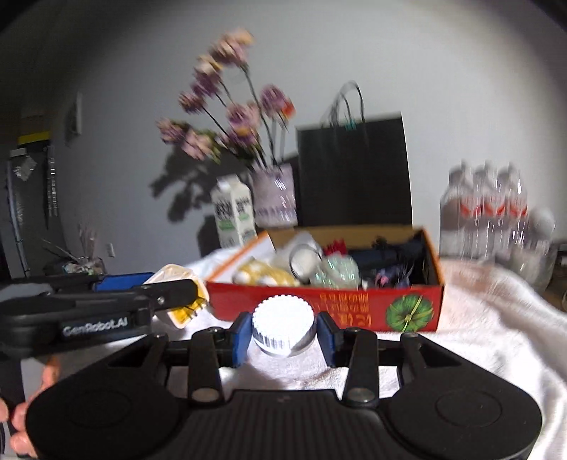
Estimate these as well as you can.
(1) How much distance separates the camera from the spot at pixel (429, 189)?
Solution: 568 mm
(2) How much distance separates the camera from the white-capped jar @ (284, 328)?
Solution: 125 mm
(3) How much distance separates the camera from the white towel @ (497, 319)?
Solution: 239 mm
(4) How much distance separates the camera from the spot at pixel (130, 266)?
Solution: 1316 mm
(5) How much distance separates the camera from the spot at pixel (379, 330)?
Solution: 294 mm
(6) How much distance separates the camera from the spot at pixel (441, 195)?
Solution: 556 mm
